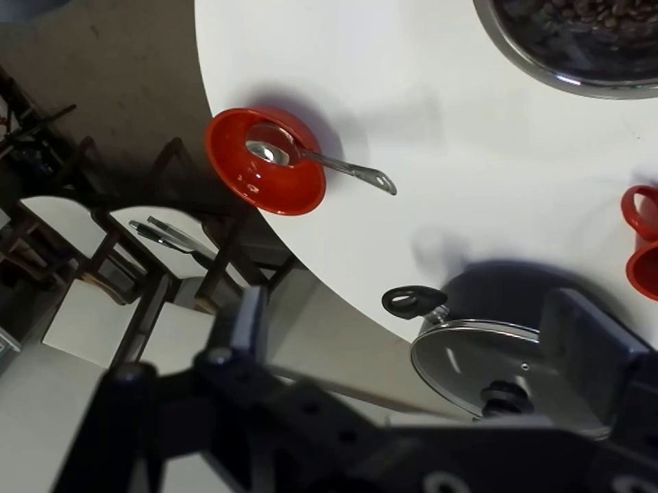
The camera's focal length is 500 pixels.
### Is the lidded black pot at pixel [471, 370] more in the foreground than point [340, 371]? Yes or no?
yes

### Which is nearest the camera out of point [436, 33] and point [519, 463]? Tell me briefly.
The closer one is point [519, 463].

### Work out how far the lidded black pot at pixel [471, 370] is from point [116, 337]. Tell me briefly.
approx 1.50 m

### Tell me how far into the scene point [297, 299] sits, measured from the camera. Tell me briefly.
Its depth is about 1.98 m.

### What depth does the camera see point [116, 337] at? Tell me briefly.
Somewhere near 1.79 m.

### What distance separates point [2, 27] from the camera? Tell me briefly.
I'd say 1.66 m.

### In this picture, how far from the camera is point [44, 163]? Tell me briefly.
Its depth is about 1.98 m.

